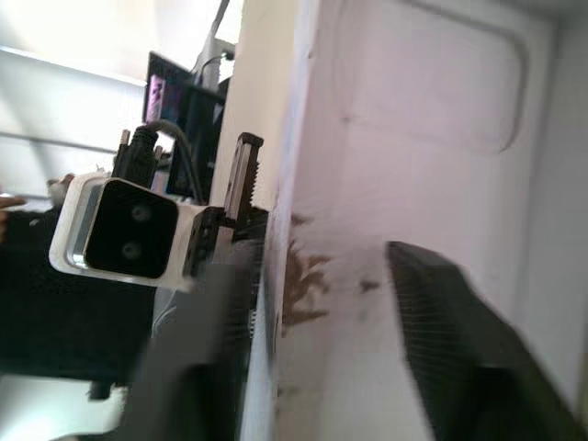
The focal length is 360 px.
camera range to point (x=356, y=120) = 10.0 cm
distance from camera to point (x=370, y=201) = 10.0 cm
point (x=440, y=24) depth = 10.9 cm
